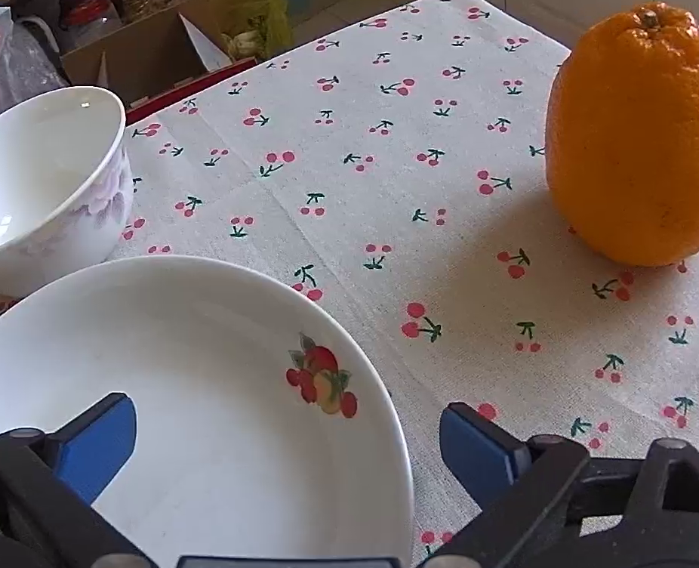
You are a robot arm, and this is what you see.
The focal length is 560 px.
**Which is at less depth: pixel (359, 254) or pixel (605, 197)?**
Pixel (605, 197).

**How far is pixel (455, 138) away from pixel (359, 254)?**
Around 7.9 centimetres.

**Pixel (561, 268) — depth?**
Around 20.5 centimetres.

